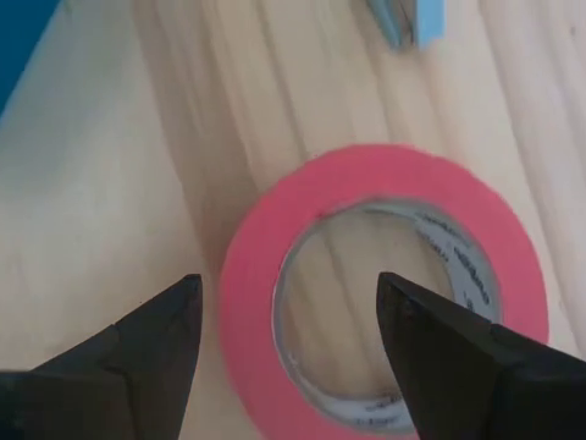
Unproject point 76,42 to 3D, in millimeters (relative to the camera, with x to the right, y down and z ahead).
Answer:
(-84, -69, 145)

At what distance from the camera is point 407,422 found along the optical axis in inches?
5.52

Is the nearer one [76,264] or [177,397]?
[177,397]

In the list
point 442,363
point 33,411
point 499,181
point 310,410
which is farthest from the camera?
point 499,181

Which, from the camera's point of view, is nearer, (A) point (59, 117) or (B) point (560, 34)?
(A) point (59, 117)

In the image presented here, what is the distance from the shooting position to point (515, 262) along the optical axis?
14.6cm

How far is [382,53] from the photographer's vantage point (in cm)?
17.0

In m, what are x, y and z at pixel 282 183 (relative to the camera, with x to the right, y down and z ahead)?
(-0.004, -0.012, 0.133)

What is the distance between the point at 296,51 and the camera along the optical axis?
163 mm

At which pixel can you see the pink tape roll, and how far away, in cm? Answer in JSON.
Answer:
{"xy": [515, 257], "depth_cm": 14.6}

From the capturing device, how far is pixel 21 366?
0.13 meters

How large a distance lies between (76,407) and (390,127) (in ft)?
0.51

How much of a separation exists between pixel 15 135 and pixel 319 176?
0.11 metres

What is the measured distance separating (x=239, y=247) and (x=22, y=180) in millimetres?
88

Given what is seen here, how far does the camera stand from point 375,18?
0.17m

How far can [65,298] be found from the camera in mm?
139

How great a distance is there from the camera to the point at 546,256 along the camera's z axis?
0.18m

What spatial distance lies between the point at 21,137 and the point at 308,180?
0.357 feet
